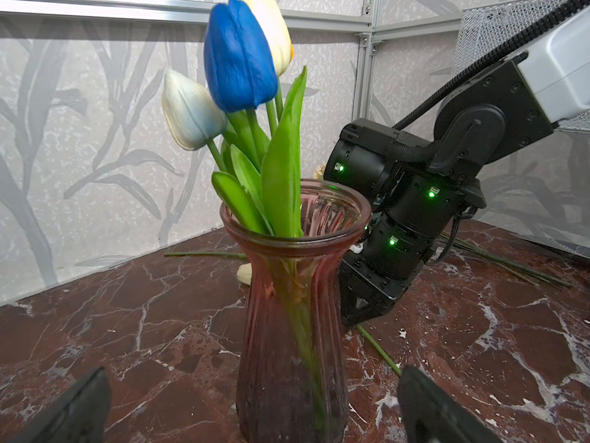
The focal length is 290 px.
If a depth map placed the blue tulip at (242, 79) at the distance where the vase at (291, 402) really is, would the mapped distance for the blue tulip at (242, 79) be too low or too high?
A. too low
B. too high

B.

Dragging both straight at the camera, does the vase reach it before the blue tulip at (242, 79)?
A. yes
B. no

B.

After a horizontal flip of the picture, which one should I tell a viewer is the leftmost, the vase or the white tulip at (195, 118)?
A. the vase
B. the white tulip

A.

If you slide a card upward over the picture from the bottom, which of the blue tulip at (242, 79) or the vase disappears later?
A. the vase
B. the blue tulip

B.

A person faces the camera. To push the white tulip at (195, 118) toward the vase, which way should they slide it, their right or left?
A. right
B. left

B.

